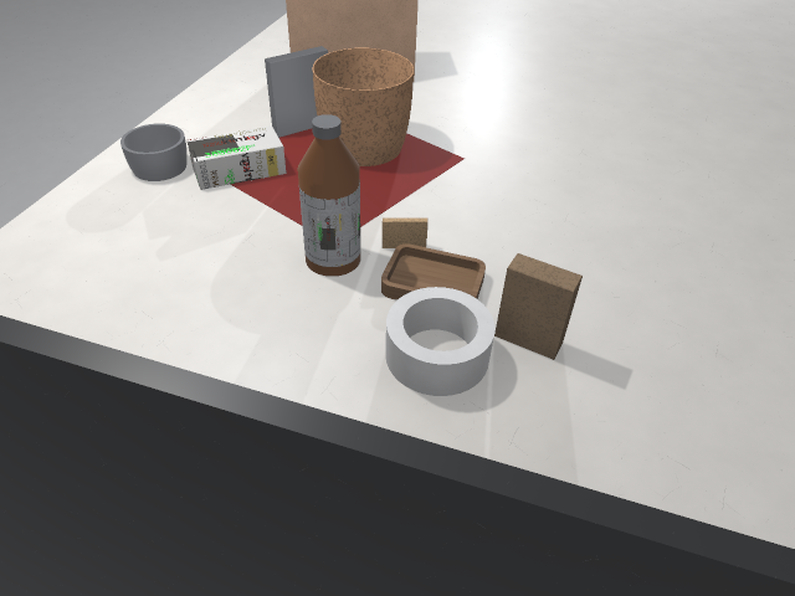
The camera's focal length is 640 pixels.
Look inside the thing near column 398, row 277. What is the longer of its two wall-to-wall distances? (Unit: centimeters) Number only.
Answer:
9.9
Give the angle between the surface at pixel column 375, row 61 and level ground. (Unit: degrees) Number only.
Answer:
89
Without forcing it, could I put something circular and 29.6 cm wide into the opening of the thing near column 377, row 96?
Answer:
No
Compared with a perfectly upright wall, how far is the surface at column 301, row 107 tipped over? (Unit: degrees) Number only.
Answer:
0
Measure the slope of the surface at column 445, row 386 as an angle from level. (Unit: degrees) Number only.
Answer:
90
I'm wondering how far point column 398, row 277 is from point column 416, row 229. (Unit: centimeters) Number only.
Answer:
7.2
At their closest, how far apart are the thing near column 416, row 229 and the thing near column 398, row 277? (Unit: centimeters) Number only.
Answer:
1.5
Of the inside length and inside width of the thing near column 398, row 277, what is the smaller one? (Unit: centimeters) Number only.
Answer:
6.9
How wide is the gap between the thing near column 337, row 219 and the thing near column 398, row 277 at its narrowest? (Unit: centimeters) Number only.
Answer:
3.9
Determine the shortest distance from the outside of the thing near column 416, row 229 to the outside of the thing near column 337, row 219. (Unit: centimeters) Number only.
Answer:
3.0
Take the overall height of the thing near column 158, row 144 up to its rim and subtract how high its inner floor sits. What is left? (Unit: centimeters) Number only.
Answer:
4.2
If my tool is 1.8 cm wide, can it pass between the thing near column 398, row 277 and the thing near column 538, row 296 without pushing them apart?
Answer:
Yes
